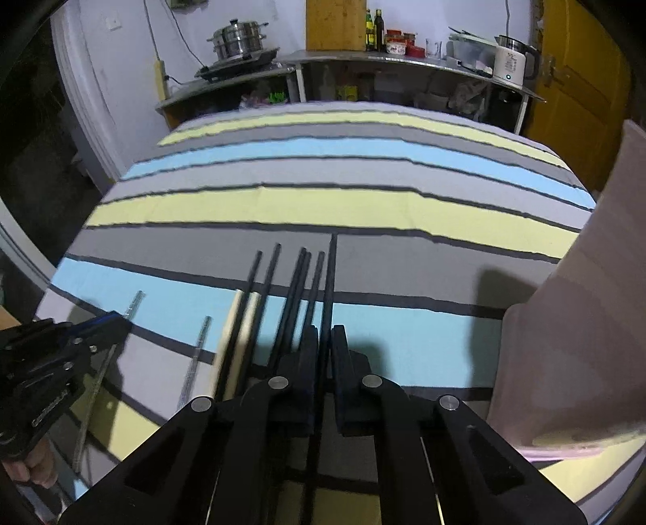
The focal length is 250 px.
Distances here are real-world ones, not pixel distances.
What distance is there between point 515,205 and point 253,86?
1.16 meters

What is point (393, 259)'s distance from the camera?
0.509ft

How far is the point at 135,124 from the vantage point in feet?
2.52

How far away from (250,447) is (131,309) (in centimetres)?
16.8

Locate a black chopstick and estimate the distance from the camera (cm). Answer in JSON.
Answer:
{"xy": [332, 275], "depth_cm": 15.3}

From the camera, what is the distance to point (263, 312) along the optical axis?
14.4 cm

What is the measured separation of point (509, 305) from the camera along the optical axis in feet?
0.42

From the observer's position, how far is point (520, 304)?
12.2 centimetres

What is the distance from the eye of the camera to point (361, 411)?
0.230ft

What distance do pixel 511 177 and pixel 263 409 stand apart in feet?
1.02

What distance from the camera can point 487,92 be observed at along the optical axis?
854mm

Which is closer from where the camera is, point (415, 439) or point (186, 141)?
point (415, 439)

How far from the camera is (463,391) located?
10.5 cm

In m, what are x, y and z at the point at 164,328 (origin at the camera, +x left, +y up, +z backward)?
(0.107, -0.039, -0.143)

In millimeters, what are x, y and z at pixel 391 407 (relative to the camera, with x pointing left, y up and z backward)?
(-22, -42, -67)

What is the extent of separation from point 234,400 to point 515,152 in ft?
1.36

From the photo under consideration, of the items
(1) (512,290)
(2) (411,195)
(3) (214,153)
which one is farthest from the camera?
(3) (214,153)

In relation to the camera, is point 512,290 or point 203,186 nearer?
point 512,290
